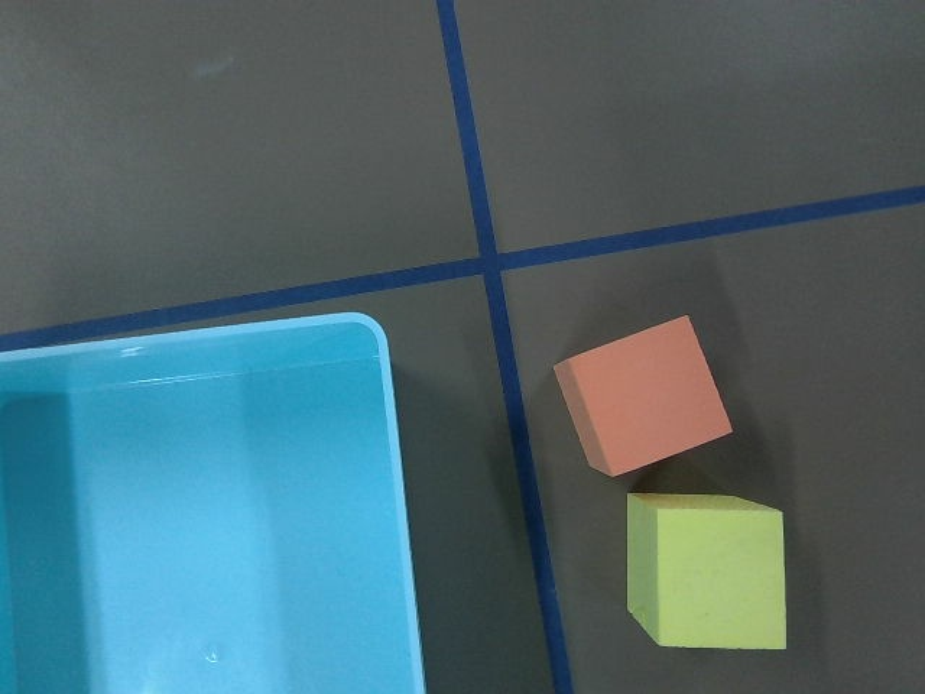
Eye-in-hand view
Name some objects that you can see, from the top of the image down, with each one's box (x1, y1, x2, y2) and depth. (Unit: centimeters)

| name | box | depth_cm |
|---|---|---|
| light blue plastic bin | [0, 314, 423, 694] | 37.2 |
| orange cube | [555, 315, 731, 476] | 32.3 |
| yellow-green cube | [627, 493, 786, 649] | 31.6 |

